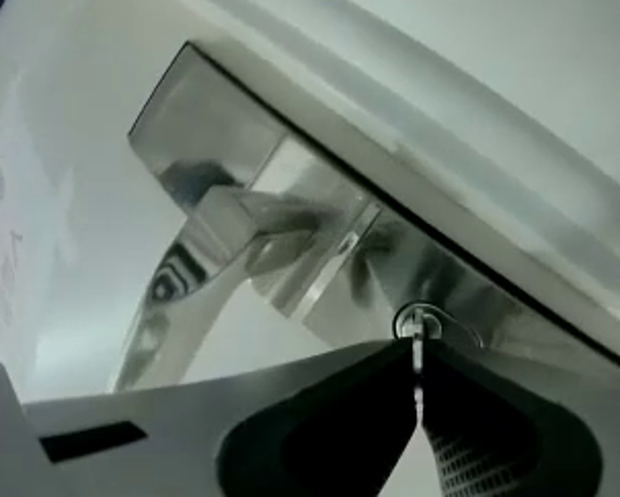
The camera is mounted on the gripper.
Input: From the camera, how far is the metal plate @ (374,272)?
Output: About 5.0 inches.
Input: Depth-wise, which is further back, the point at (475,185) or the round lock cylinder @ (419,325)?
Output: The round lock cylinder @ (419,325).
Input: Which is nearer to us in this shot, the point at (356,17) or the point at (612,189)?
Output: The point at (612,189).
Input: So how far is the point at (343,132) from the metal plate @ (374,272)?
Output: About 2.4 inches.
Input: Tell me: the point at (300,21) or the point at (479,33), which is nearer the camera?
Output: The point at (479,33).
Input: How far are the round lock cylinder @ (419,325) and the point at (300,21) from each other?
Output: About 5.2 inches.
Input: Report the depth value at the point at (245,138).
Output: About 5.9 inches.
